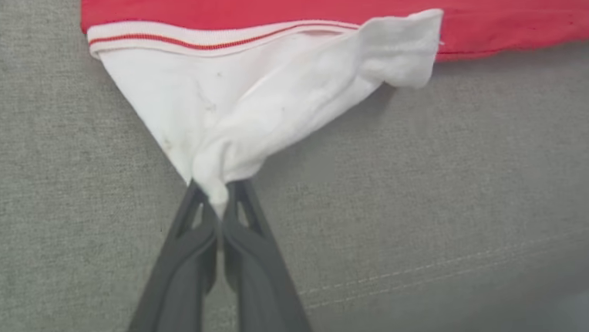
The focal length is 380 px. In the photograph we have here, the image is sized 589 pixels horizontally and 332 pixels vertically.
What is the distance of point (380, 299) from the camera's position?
191mm

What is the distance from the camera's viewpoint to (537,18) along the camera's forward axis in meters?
0.278

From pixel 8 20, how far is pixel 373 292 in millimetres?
228

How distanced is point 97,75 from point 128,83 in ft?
0.089

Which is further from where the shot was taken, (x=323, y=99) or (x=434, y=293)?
(x=434, y=293)

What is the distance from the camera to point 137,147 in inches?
6.66

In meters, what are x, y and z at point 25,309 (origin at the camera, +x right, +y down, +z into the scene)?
(-0.103, 0.056, 0.132)

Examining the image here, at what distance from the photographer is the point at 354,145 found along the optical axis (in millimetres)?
208

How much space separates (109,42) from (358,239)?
0.153 m

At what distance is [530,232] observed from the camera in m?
0.233

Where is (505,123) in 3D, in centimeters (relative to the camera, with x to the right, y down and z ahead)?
(13.0, -2.7, 25.3)

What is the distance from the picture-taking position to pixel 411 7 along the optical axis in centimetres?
24.9

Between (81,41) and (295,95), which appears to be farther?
(81,41)

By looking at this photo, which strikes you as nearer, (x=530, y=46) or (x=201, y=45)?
(x=201, y=45)

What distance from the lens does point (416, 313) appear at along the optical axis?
202 millimetres

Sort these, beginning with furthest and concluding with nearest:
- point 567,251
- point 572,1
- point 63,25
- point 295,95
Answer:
1. point 572,1
2. point 567,251
3. point 63,25
4. point 295,95

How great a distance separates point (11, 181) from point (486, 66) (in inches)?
11.27

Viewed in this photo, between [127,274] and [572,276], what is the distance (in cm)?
26.1

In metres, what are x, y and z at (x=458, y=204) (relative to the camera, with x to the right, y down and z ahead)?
(0.087, 0.020, 0.218)

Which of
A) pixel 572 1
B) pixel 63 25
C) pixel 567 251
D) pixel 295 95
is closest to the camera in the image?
pixel 295 95

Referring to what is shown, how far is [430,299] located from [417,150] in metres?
0.078

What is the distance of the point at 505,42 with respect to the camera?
0.261 metres

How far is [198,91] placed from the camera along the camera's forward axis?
162 mm
